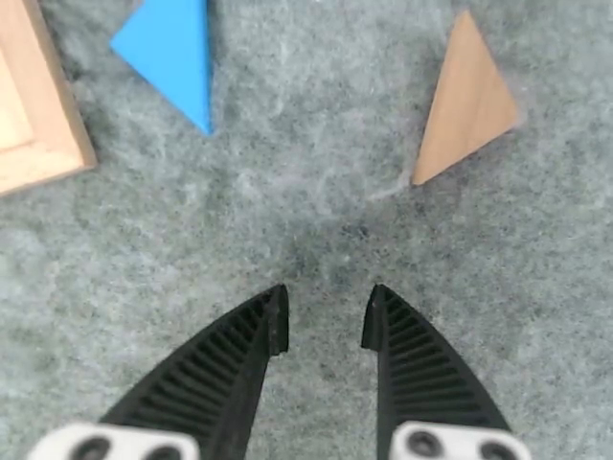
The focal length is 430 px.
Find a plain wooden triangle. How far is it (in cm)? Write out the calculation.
Location: (466, 96)
Edges: (434, 95), (518, 118)
Size in the image = √((518 - 434)² + (118 - 95)²) = 87 px
True size ≈ 2.4 cm
Depth = focal length × true size / size in the image = 430 × 2.4 / 87 = 11.9 cm
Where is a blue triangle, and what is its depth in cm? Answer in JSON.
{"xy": [173, 49], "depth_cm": 11.7}
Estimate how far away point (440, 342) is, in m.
0.101
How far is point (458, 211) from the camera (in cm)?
13.7
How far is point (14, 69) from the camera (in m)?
0.116
